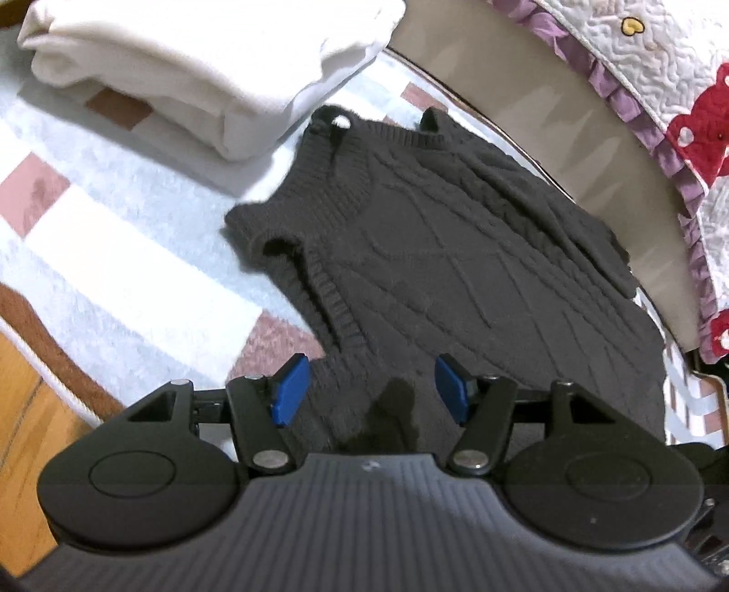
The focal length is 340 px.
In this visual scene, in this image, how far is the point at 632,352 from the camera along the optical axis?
0.42 m

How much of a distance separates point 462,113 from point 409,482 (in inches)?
20.29

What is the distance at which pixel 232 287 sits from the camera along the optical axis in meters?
0.20

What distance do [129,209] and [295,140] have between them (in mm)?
153

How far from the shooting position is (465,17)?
37.3cm

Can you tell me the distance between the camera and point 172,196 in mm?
203

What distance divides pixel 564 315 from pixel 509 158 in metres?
0.22

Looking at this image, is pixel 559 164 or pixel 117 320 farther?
pixel 559 164

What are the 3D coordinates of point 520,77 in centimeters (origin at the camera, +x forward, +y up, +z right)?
(41.6, 32.0, 23.9)

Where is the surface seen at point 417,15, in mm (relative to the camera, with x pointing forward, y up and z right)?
(395, 411, 78)

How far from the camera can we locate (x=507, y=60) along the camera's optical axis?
0.40 m

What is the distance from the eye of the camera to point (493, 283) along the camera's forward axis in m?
0.31

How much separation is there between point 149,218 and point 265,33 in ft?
0.47

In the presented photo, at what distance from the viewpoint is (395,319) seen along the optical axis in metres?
0.24

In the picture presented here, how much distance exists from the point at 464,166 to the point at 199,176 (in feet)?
0.85

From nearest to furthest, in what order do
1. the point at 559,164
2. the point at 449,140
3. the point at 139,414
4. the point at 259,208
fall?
1. the point at 139,414
2. the point at 259,208
3. the point at 449,140
4. the point at 559,164

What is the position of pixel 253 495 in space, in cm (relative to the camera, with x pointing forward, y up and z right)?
(4.9, -3.8, -2.0)

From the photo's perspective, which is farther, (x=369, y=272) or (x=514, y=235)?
(x=514, y=235)

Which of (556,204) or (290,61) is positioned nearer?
(290,61)

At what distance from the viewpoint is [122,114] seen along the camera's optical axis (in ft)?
0.67

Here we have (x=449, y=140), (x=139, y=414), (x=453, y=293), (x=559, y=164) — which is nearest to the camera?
(x=139, y=414)

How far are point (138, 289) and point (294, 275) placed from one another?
10.4 centimetres

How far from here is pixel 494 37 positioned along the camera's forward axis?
1.249 feet
